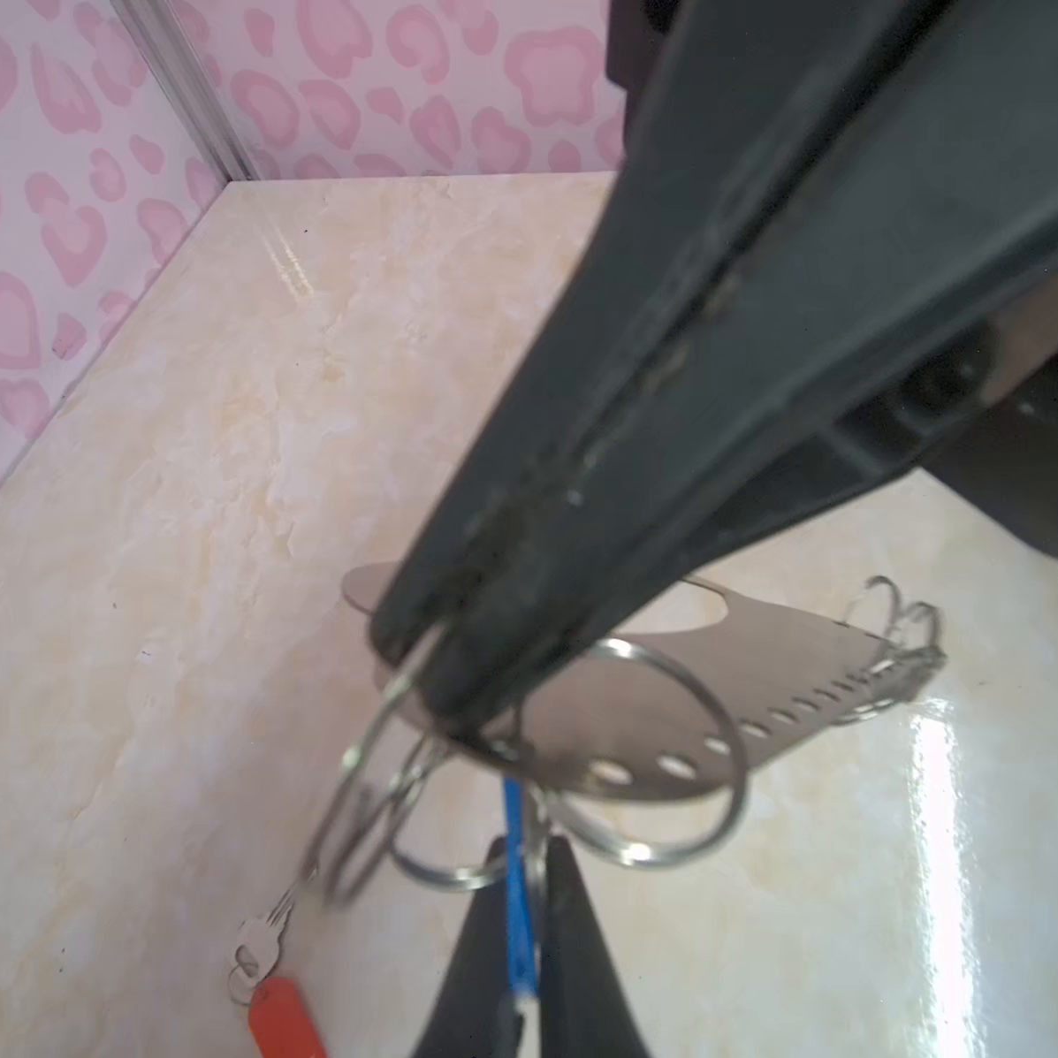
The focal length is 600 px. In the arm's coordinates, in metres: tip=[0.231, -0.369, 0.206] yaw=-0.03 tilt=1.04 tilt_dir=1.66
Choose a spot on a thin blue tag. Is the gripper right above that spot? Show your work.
Thin blue tag: pixel (520, 917)
Spot straight below the gripper: (608, 911)
Gap right in the image ≈ 0.004 m
Gap up in the image ≈ -0.006 m
Image right, in the arm's axes = (cos(yaw), sin(yaw)) = (cos(-0.03), sin(-0.03)) = (1.000, -0.030)
Image up, in the arm's axes = (-sin(yaw), cos(yaw)) = (0.030, 1.000)
Move = gap right · image right + gap up · image up = 0.004 · (1.000, -0.030) + (-0.006) · (0.030, 1.000) = (0.004, -0.006) m
Goal = tip + move = (0.231, -0.369) + (0.004, -0.006) = (0.235, -0.375) m
Length of the move = √(0.004² + (-0.006)²) = 0.007 m
Lined up (within 0.02 m)? 0.007 < 0.02, so yes
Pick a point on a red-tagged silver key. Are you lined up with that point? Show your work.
Red-tagged silver key: pixel (254, 947)
Spot straight below the gripper: (608, 911)
Gap right in the image ≈ -0.165 m
Gap up in the image ≈ -0.010 m
Image right, in the arm's axes = (cos(yaw), sin(yaw)) = (cos(-0.03), sin(-0.03)) = (1.000, -0.030)
Image up, in the arm's axes = (-sin(yaw), cos(yaw)) = (0.030, 1.000)
Move = gap right · image right + gap up · image up = -0.165 · (1.000, -0.030) + (-0.010) · (0.030, 1.000) = (-0.165, -0.005) m
Goal = tip + move = (0.231, -0.369) + (-0.165, -0.005) = (0.066, -0.374) m
Length of the move = √((-0.165)² + (-0.005)²) = 0.165 m
Lined up (within 0.02 m)? 0.165 ≥ 0.02, so no
